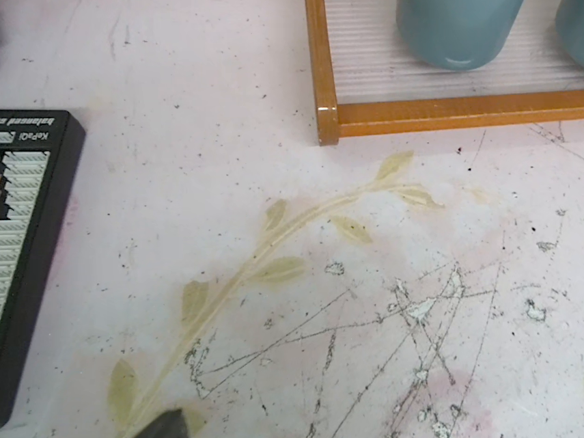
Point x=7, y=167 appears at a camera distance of 10.8 in.
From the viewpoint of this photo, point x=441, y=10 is 9.2 in away.
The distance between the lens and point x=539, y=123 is 10.1 in.
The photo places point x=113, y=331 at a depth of 10.0 in.
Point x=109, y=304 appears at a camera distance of 10.2 in.
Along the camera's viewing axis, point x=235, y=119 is 11.6 in out.
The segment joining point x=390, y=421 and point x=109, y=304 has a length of 5.8 in.
